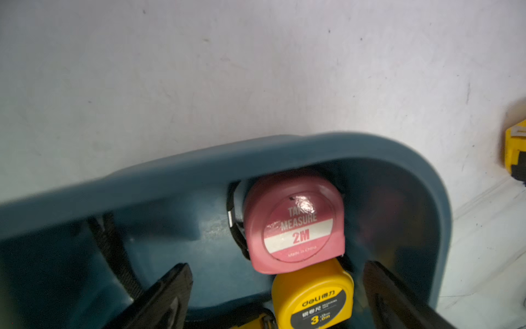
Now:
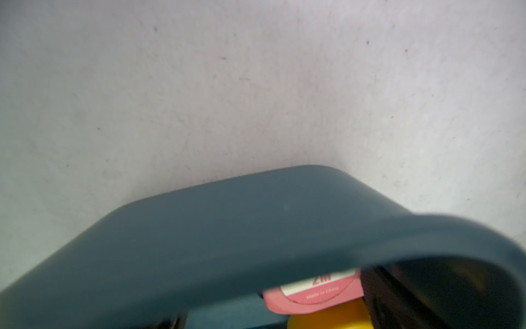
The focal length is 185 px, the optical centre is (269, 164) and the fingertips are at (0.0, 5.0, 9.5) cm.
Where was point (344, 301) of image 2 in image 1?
[322, 260]
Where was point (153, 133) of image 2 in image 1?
[142, 107]
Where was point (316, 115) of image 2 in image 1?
[289, 93]
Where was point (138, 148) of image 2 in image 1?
[127, 121]
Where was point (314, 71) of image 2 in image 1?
[286, 54]
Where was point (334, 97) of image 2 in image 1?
[303, 77]
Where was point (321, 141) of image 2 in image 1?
[294, 117]
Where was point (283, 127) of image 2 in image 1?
[261, 104]
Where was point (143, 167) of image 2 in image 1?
[132, 140]
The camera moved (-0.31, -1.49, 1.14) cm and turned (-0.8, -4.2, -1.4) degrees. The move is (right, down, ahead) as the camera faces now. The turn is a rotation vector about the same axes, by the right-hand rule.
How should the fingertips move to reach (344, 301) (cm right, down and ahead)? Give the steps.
In image 1: (322, 260)
Lens distortion: small
With the camera's turn undone = (322, 260) rotated by (0.8, 4.2, 1.4) degrees = (334, 260)
Disparity in y = 260 - 301 = -41 px
Pixels from centre = 260 - 164 = 96 px
Depth = (focal length * move down - pixels from centre * move ahead) / disparity = (185 * (-1.49) - 96 * 1.14) / (-41) = (-275.65 - 109.44) / (-41) = -385.09 / (-41) = 9.4 cm
Right of the camera ≈ 3.8 cm
Down from the camera ≈ 6.5 cm
Offset = (right, down, depth) - fingertips = (3.8, 6.5, 9.4) - (0.0, 5.0, 9.5) = (3.8, 1.5, -0.1) cm
Would closing now pinch that exact spot? maybe
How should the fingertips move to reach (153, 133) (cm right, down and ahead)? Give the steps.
In image 1: (142, 107)
Lens distortion: small
With the camera's turn undone = (142, 107) rotated by (0.8, 4.2, 1.4) degrees = (162, 104)
Disparity in y = 104 - 133 = -29 px
Pixels from centre = 104 - 164 = -60 px
Depth = (focal length * move down - pixels from centre * move ahead) / disparity = (185 * (-1.49) - (-60) * 1.14) / (-29) = (-275.65 - (-68.4)) / (-29) = -207.25 / (-29) = 7.1 cm
Right of the camera = (x - centre x) * depth / focal length = (153 - 269) * 7.1 / 185 = -4.5 cm
Down from the camera = (y - centre y) * depth / focal length = (133 - 164) * 7.1 / 185 = -1.2 cm
Offset = (right, down, depth) - fingertips = (-4.5, -1.2, 7.1) - (0.0, 5.0, 9.5) = (-4.5, -6.2, -2.4) cm
Would closing now pinch that exact spot? no
